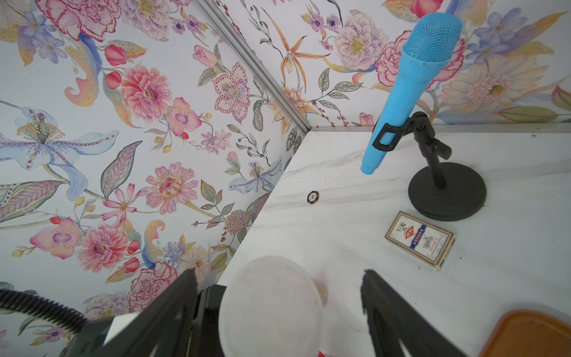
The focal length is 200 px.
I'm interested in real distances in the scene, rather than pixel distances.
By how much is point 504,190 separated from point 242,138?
2.163 feet

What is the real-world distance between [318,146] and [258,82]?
309mm

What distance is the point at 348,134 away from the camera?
64.3 centimetres

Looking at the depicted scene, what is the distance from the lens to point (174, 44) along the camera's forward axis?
57.2 centimetres

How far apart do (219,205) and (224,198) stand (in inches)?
1.17

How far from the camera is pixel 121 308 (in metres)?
0.593

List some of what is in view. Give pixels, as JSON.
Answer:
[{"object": "cloudy lid", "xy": [271, 306]}]

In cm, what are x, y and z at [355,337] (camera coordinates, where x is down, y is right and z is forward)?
(27.3, 13.5, 35.0)

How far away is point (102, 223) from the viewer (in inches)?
21.26

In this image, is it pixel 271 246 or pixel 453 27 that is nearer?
pixel 453 27

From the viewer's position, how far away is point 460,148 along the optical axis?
40.4cm

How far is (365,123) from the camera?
630 millimetres

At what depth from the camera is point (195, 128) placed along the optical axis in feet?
2.086

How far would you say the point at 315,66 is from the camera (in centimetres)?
56.1

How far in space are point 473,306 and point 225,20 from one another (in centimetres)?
81.7

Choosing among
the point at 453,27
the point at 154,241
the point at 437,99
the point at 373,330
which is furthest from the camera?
the point at 154,241

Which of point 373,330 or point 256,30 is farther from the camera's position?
point 256,30

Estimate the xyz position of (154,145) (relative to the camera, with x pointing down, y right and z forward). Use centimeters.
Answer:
(-6.8, -36.2, 58.2)
